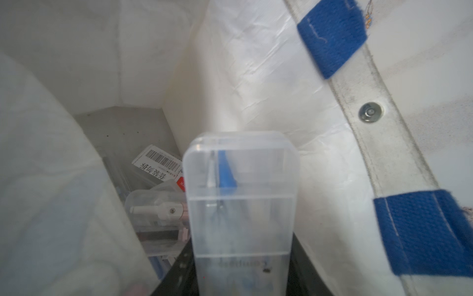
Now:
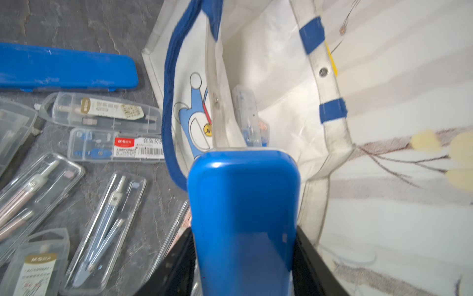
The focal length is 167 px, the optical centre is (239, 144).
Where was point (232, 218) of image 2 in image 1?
moved
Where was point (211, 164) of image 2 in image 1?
moved
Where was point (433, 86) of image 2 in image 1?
out of view
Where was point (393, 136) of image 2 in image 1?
out of view
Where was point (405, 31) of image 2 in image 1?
out of view
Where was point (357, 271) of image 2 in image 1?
out of view
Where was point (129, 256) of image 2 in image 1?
out of view
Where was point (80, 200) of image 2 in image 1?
out of view
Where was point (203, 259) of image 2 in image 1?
moved
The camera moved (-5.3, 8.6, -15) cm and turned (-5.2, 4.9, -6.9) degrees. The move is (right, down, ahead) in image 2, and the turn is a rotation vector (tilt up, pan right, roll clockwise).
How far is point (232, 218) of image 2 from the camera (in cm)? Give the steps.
Match in image 1: it moved, so can't triangulate
Depth ~ 8.0 cm
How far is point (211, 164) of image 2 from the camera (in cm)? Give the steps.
Match in image 1: it moved, so can't triangulate
Depth ~ 7.2 cm
